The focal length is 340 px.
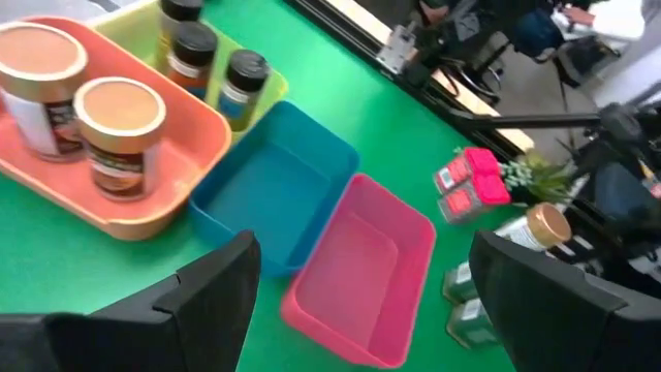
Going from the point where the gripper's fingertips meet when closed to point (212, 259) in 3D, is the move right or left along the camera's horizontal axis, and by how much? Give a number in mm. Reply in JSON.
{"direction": "left", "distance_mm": 40}

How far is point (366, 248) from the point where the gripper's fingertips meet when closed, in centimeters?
33.2

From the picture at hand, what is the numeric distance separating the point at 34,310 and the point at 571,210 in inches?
34.30

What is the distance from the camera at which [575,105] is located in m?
3.604

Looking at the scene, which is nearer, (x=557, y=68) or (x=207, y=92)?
(x=207, y=92)

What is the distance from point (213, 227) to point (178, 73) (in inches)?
6.95

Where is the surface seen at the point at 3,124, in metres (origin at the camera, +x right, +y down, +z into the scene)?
(-0.311, -0.062, 0.312)

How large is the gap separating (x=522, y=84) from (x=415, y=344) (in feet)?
11.828

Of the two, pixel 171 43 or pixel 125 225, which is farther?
pixel 171 43

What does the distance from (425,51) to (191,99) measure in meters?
0.451

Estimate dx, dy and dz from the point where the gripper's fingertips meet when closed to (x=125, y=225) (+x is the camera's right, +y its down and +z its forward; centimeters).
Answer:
(-17.7, 1.0, 15.7)

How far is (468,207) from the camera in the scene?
0.500 meters

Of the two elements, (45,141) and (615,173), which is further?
(615,173)

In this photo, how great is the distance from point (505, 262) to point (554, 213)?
47.9 centimetres

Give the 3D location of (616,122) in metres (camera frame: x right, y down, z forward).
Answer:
(0.307, -0.073, 0.359)

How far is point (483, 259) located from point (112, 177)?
30.3 cm

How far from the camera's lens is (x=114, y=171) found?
0.279 m

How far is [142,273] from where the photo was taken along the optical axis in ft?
1.015

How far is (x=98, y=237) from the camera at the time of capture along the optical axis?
308 mm

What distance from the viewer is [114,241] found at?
0.312m

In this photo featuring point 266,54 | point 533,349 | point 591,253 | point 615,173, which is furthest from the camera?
point 615,173

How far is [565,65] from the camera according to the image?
3727 mm

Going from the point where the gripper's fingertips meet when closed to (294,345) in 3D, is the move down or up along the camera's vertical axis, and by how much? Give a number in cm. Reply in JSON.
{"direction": "down", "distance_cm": 13.9}

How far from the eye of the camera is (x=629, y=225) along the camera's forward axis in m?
0.729

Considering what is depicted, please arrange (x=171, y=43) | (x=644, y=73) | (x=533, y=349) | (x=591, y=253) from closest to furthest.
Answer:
1. (x=533, y=349)
2. (x=171, y=43)
3. (x=591, y=253)
4. (x=644, y=73)

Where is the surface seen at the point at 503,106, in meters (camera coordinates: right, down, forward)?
(1.456, -0.710, 2.846)

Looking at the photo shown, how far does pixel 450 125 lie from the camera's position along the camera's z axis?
692mm
